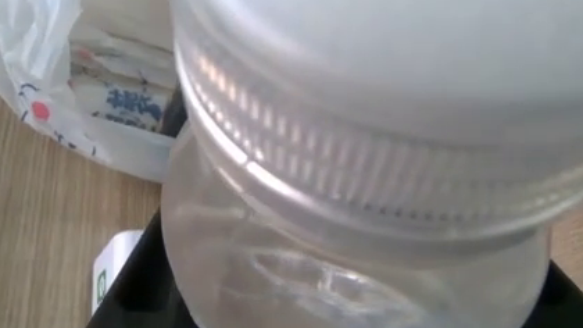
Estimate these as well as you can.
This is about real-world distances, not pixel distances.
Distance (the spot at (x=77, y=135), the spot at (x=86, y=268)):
9.0 centimetres
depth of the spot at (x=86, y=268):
27.7 centimetres
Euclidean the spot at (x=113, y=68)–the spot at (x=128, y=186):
12.0 centimetres
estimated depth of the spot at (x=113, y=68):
38.6 centimetres
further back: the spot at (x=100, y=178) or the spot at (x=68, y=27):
The spot at (x=100, y=178)
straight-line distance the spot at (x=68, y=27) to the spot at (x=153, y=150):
8.8 centimetres
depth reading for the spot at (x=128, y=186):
32.5 centimetres
